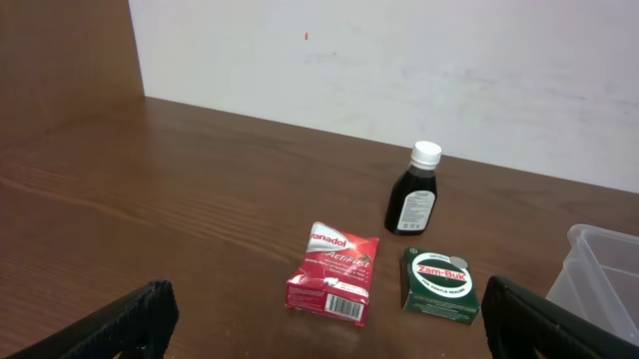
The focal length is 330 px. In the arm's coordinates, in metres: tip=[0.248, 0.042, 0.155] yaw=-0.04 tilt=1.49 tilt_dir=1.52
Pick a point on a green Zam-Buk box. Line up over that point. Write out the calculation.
Green Zam-Buk box: at (437, 288)
Spot straight below the gripper: below the picture
Error right in the picture ≈ 0.121 m
Error up in the picture ≈ 0.133 m
Picture right, in the arm's axes = (cos(yaw), sin(yaw)) = (cos(-0.04), sin(-0.04)) = (0.999, -0.040)
Picture up, in the arm's axes = (-sin(yaw), cos(yaw)) = (0.040, 0.999)
Move = error right · picture right + error up · picture up = 0.121 · (0.999, -0.040) + 0.133 · (0.040, 0.999) = (0.126, 0.128) m
Target = tip + move = (0.248, 0.042) + (0.126, 0.128) = (0.374, 0.170) m
Distance to move = √(0.126² + 0.128²) = 0.180 m
Lined up to begin with (within 0.02 m)? 0.180 ≥ 0.02, so no
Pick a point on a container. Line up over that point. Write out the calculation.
Container: at (595, 287)
Spot straight below the gripper: below the picture
Error right in the picture ≈ 0.185 m
Error up in the picture ≈ 0.078 m
Picture right, in the arm's axes = (cos(yaw), sin(yaw)) = (cos(-0.04), sin(-0.04)) = (0.999, -0.040)
Picture up, in the arm's axes = (-sin(yaw), cos(yaw)) = (0.040, 0.999)
Move = error right · picture right + error up · picture up = 0.185 · (0.999, -0.040) + 0.078 · (0.040, 0.999) = (0.188, 0.071) m
Target = tip + move = (0.248, 0.042) + (0.188, 0.071) = (0.436, 0.113) m
Distance to move = √(0.188² + 0.071²) = 0.201 m
Lined up to begin with (within 0.02 m)? 0.201 ≥ 0.02, so no
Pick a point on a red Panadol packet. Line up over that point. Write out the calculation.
Red Panadol packet: at (329, 283)
Spot straight below the gripper: below the picture
Error right in the picture ≈ 0.022 m
Error up in the picture ≈ 0.121 m
Picture right, in the arm's axes = (cos(yaw), sin(yaw)) = (cos(-0.04), sin(-0.04)) = (0.999, -0.040)
Picture up, in the arm's axes = (-sin(yaw), cos(yaw)) = (0.040, 0.999)
Move = error right · picture right + error up · picture up = 0.022 · (0.999, -0.040) + 0.121 · (0.040, 0.999) = (0.027, 0.120) m
Target = tip + move = (0.248, 0.042) + (0.027, 0.120) = (0.275, 0.162) m
Distance to move = √(0.027² + 0.120²) = 0.123 m
Lined up to begin with (within 0.02 m)? 0.123 ≥ 0.02, so no
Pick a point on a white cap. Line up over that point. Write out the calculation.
White cap: at (426, 151)
Spot straight below the gripper: below the picture
Error right in the picture ≈ 0.115 m
Error up in the picture ≈ 0.240 m
Picture right, in the arm's axes = (cos(yaw), sin(yaw)) = (cos(-0.04), sin(-0.04)) = (0.999, -0.040)
Picture up, in the arm's axes = (-sin(yaw), cos(yaw)) = (0.040, 0.999)
Move = error right · picture right + error up · picture up = 0.115 · (0.999, -0.040) + 0.240 · (0.040, 0.999) = (0.124, 0.235) m
Target = tip + move = (0.248, 0.042) + (0.124, 0.235) = (0.372, 0.277) m
Distance to move = √(0.124² + 0.235²) = 0.266 m
Lined up to begin with (within 0.02 m)? 0.266 ≥ 0.02, so no
